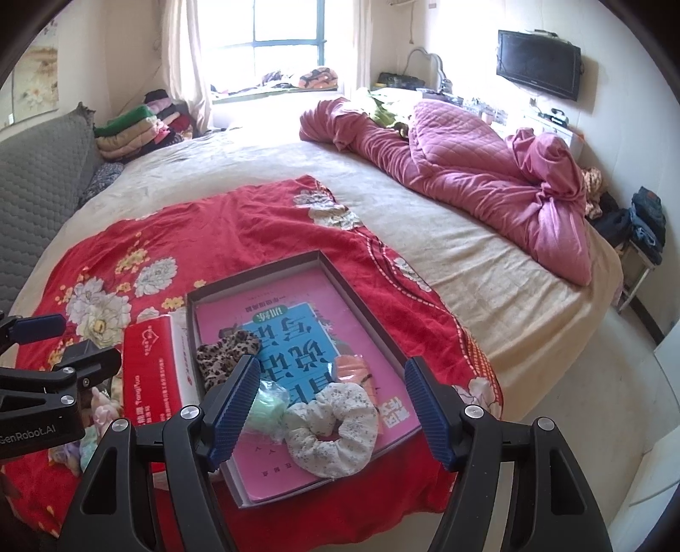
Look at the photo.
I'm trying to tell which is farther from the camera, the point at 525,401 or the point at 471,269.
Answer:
the point at 471,269
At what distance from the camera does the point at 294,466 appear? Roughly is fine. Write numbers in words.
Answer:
two hundred twenty-one millimetres
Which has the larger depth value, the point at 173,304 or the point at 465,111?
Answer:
the point at 465,111
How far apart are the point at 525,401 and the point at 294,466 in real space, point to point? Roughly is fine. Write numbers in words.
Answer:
three hundred twenty-seven millimetres
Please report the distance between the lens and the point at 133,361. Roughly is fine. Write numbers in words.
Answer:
two hundred eight millimetres
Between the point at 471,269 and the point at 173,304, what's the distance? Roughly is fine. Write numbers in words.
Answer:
five hundred twenty-six millimetres
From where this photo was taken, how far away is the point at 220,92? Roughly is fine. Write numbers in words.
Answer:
two thousand one hundred eighty-six millimetres
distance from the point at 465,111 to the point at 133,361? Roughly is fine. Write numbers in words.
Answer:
one thousand two hundred fifteen millimetres
